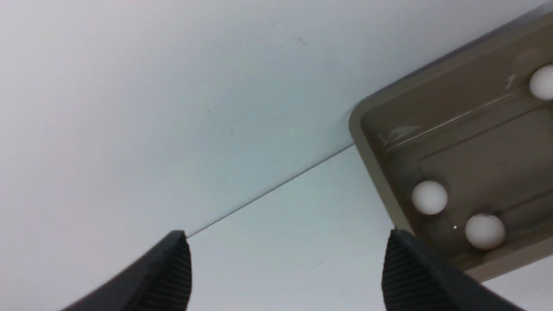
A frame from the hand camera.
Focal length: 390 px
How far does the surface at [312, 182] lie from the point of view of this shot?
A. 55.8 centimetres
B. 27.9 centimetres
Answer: A
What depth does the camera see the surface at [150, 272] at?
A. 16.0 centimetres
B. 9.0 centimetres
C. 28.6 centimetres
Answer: B
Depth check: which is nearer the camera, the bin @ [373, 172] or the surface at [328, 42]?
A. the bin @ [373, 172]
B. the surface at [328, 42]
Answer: B
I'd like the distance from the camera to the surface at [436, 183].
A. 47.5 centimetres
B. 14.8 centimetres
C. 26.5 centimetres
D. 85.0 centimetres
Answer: A
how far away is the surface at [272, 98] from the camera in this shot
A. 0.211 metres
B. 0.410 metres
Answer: B
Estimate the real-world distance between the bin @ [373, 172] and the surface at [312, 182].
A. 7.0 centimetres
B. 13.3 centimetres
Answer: B
